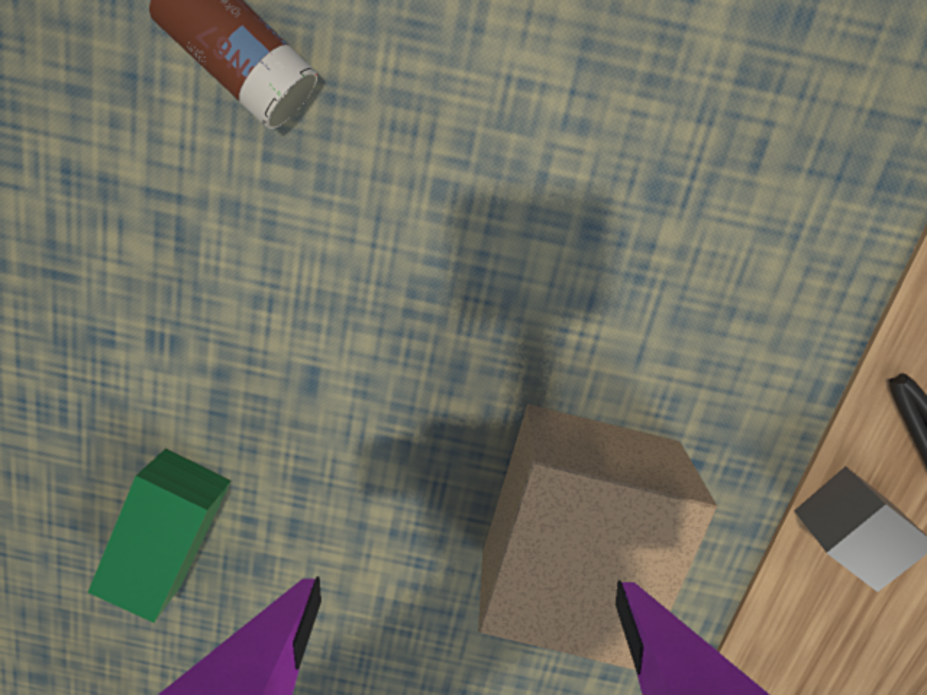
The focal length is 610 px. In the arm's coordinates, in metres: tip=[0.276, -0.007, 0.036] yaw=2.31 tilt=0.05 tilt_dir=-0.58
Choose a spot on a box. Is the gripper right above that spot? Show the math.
Box: at (587, 533)
Spot straight below the gripper: (485, 377)
Error right in the picture ≈ 0.039 m
Error up in the picture ≈ -0.040 m
Picture right, in the arm's axes = (cos(yaw), sin(yaw)) = (cos(2.31), sin(2.31)) = (-0.674, 0.739)
Picture up, in the arm's axes = (-sin(yaw), cos(yaw)) = (-0.739, -0.674)
Move = error right × picture right + error up × picture up = 0.039 × (-0.674, 0.739) + (-0.040) × (-0.739, -0.674) = (0.003, 0.056) m
Target = tip + move = (0.276, -0.007) + (0.003, 0.056) = (0.279, 0.049) m
Length of the move = √(0.003² + 0.056²) = 0.056 m
Lined up (within 0.02 m)? 0.056 ≥ 0.02, so no
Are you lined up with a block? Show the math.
Block: at (862, 529)
Spot straight below the gripper: (485, 377)
Error right in the picture ≈ 0.147 m
Error up in the picture ≈ -0.046 m
Picture right, in the arm's axes = (cos(yaw), sin(yaw)) = (cos(2.31), sin(2.31)) = (-0.674, 0.739)
Picture up, in the arm's axes = (-sin(yaw), cos(yaw)) = (-0.739, -0.674)
Move = error right × picture right + error up × picture up = 0.147 × (-0.674, 0.739) + (-0.046) × (-0.739, -0.674) = (-0.065, 0.140) m
Target = tip + move = (0.276, -0.007) + (-0.065, 0.140) = (0.211, 0.133) m
Length of the move = √((-0.065)² + 0.140²) = 0.154 m
Lined up (within 0.02 m)? 0.154 ≥ 0.02, so no
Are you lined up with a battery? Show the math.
Battery: at (239, 54)
Spot straight below the gripper: (485, 377)
Error right in the picture ≈ -0.081 m
Error up in the picture ≈ 0.121 m
Picture right, in the arm's axes = (cos(yaw), sin(yaw)) = (cos(2.31), sin(2.31)) = (-0.674, 0.739)
Picture up, in the arm's axes = (-sin(yaw), cos(yaw)) = (-0.739, -0.674)
Move = error right × picture right + error up × picture up = -0.081 × (-0.674, 0.739) + 0.121 × (-0.739, -0.674) = (-0.035, -0.141) m
Target = tip + move = (0.276, -0.007) + (-0.035, -0.141) = (0.241, -0.148) m
Length of the move = √((-0.035)² + (-0.141)²) = 0.145 m
Lined up (within 0.02 m)? 0.145 ≥ 0.02, so no
